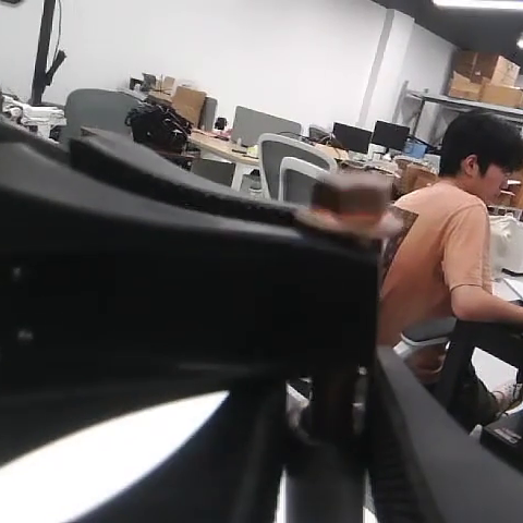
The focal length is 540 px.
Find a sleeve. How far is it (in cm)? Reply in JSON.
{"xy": [466, 234], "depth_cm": 139.7}
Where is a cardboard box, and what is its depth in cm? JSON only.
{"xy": [475, 65], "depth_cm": 650.5}
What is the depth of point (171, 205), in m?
0.095
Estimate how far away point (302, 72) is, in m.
5.534
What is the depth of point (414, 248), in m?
1.503
